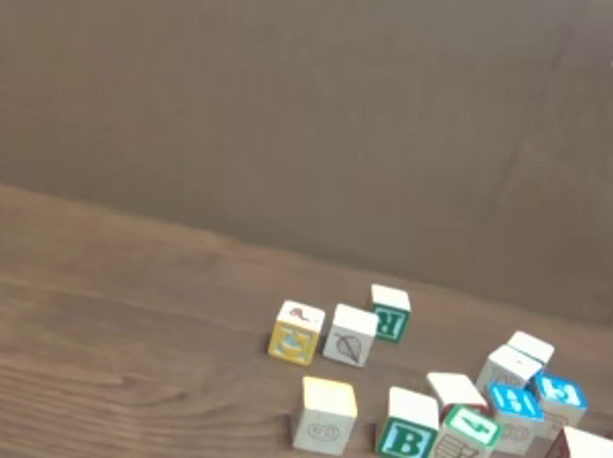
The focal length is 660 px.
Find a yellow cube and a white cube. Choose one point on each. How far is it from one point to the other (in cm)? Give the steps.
Yellow cube: pixel (301, 321), depth ~ 45.1 cm
White cube: pixel (350, 339), depth ~ 46.0 cm
Difference across the image ~ 3.7 cm
Depth difference = 46.0 - 45.1 = 0.9 cm
Total distance = sqrt(difference across the image**2 + depth difference**2) = sqrt(3.7**2 + 0.9**2) = 3.8 cm
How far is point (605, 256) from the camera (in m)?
0.598
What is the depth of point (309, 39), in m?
0.553
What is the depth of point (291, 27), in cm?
55.1
